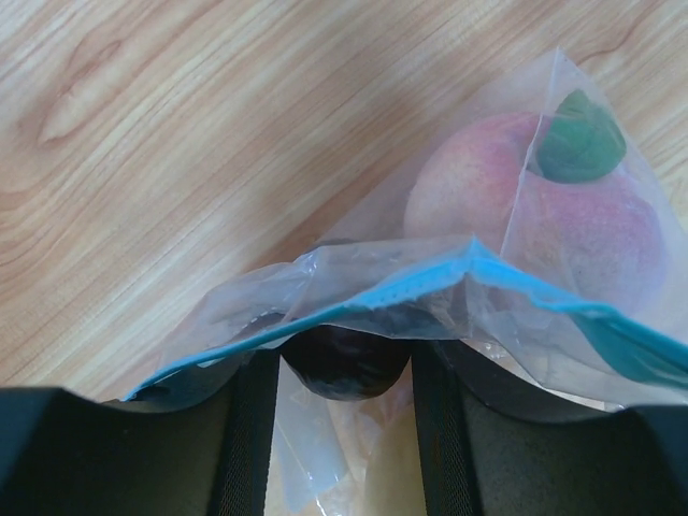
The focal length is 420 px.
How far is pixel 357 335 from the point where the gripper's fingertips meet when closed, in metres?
0.025

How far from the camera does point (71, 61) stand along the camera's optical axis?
149 millimetres

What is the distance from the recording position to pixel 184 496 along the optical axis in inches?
2.38

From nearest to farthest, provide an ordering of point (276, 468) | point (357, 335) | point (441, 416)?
point (441, 416) → point (357, 335) → point (276, 468)

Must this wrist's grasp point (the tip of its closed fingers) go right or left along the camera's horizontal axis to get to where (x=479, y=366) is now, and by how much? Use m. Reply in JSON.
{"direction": "right", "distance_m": 0.030}

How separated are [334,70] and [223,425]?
133mm

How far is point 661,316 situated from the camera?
0.186 m

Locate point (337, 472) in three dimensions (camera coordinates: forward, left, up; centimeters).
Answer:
(18.7, 0.6, -9.5)

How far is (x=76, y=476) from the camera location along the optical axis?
0.038m

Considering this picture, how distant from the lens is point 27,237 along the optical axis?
0.519 ft

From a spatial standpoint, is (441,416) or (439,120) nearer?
(441,416)

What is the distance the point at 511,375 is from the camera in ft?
0.291

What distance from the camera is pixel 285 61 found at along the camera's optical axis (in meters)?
0.155

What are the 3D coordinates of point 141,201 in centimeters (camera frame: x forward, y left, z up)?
(16.0, 8.0, 2.3)

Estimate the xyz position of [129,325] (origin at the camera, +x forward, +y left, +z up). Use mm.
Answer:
(168, 89, -26)

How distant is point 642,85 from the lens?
16.8 centimetres

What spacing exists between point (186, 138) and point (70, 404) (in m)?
0.139

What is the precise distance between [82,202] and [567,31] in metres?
0.198

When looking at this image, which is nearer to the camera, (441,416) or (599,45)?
(441,416)

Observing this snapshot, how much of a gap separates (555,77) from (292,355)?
0.146m

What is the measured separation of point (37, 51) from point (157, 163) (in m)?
0.055

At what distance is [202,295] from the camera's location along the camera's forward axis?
168 millimetres

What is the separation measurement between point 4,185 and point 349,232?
13.0 centimetres

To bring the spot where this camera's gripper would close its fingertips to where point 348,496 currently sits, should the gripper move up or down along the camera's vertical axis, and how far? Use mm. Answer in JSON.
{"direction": "down", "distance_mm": 87}

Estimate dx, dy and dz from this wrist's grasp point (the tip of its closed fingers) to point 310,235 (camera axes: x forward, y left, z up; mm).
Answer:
(18, 15, 30)

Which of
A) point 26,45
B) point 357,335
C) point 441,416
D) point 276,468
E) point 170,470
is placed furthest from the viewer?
point 276,468

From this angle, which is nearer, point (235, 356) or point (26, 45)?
point (235, 356)
